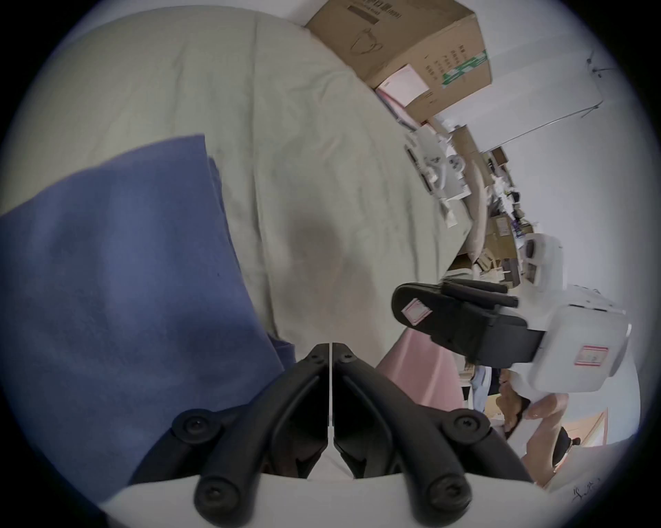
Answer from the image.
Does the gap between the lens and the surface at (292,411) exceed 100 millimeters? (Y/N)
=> N
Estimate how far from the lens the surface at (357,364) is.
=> I'd say 79 millimeters.
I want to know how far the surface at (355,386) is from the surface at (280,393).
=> Straight line: 29 millimeters.
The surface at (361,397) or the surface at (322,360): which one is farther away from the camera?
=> Looks like the surface at (322,360).
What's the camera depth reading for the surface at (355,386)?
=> I'd estimate 68 millimeters.
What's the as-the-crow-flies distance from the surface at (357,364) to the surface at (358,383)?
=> It comes to 11 millimeters.
